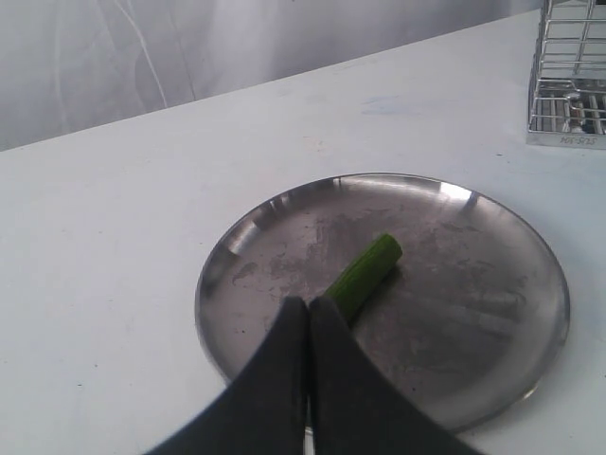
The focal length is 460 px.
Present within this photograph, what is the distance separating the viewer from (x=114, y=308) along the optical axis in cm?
35.0

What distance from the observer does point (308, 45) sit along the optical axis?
773 millimetres

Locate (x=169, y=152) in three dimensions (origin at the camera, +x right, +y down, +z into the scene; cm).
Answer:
(-16.2, -6.6, 57.2)

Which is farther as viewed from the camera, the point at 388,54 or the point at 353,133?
the point at 388,54

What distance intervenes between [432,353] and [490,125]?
327 mm

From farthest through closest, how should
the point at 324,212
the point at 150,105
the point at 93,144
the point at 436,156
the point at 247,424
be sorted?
the point at 150,105
the point at 93,144
the point at 436,156
the point at 324,212
the point at 247,424

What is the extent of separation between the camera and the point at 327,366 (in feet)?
0.273

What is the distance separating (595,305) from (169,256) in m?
0.316

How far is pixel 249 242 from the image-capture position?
0.389 meters

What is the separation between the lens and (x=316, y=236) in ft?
1.292

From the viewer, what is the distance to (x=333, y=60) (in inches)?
31.60

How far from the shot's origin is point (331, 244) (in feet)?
1.259

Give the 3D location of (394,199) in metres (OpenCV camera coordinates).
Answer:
(0.084, -0.006, 0.424)

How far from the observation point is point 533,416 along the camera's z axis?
24.6cm

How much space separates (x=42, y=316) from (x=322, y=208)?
0.239 metres

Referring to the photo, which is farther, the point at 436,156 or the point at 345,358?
the point at 436,156

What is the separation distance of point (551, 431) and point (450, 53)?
0.621 meters

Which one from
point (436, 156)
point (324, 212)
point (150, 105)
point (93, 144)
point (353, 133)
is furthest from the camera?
point (150, 105)

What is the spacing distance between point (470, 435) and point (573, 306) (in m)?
0.120

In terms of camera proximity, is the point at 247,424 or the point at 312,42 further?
the point at 312,42

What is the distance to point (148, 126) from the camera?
65.1 centimetres

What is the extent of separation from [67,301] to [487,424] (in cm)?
30.3

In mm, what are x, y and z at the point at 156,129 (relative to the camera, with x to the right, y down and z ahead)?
(-198, -105, 640)
